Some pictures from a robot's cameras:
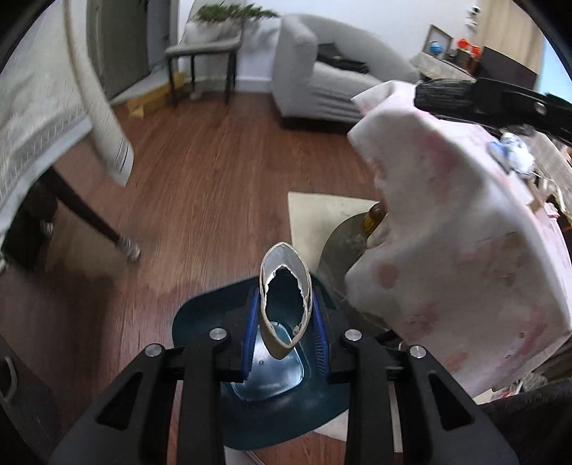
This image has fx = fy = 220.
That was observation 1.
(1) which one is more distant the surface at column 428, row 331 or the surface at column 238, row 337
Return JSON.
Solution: {"estimate": "surface at column 428, row 331"}
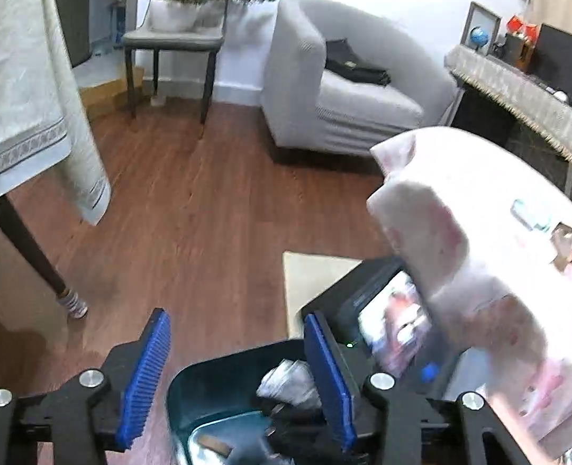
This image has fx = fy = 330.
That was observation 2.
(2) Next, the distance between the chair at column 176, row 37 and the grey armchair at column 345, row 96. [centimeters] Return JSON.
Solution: {"estimate_cm": 67}
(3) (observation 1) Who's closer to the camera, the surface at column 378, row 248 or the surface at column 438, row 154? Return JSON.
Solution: {"estimate": "surface at column 438, row 154"}
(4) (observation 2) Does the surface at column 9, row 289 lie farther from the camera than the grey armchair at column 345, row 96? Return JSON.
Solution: {"estimate": false}
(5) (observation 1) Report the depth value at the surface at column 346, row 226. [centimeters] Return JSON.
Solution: {"estimate_cm": 57}
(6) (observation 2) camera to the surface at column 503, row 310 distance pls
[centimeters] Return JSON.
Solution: {"estimate_cm": 22}
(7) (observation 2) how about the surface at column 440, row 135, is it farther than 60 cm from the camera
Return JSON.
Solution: {"estimate": false}
